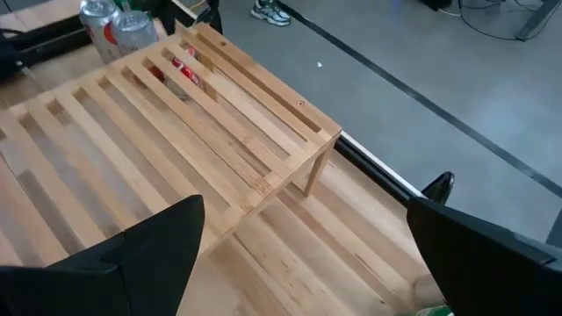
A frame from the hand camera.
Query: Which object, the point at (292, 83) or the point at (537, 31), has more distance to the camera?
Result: The point at (537, 31)
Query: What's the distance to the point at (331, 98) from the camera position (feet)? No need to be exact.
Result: About 6ft
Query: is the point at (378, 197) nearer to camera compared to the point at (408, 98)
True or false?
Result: True
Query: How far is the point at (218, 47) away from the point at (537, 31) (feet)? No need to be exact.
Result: About 10ft
